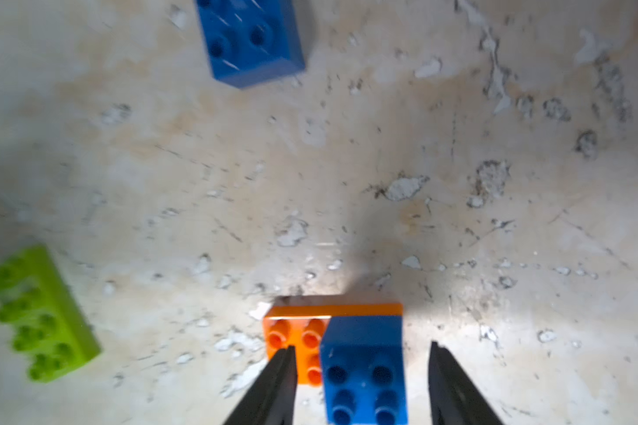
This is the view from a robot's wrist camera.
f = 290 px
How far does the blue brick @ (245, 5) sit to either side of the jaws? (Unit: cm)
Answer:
I'd say 4cm left.
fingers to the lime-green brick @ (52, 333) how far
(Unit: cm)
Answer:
roughly 16cm
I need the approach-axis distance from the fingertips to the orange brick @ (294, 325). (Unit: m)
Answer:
0.03m forward.
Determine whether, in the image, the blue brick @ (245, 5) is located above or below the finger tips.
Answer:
The blue brick @ (245, 5) appears above the finger tips in the image.
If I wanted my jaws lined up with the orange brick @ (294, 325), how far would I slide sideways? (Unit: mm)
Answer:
26mm left, approximately.
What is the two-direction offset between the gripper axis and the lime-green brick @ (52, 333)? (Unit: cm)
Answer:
The gripper should go 15cm left and 4cm down.
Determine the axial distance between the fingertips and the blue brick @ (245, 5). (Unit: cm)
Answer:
6cm forward.
